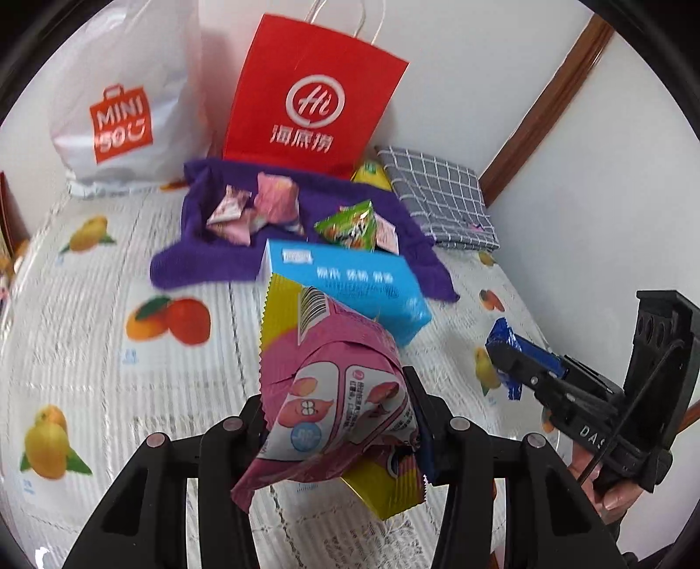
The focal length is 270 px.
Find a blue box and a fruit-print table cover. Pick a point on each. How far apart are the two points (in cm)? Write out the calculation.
Blue box: at (377, 285), depth ≈ 24.5 cm
Fruit-print table cover: at (137, 340), depth ≈ 17.7 cm
Offset in the image plane ≈ 21.2 cm
Depth offset = 24.5 - 17.7 = 6.8 cm
Distance = √(offset in the image plane² + depth offset²) = √(21.2² + 6.8²) = 22.3 cm
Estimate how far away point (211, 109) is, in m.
0.32
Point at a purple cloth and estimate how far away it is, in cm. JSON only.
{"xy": [202, 258], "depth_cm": 22.2}
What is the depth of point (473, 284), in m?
0.45
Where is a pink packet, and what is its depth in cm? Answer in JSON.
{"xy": [334, 392], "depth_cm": 6.6}
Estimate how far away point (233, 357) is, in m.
0.21
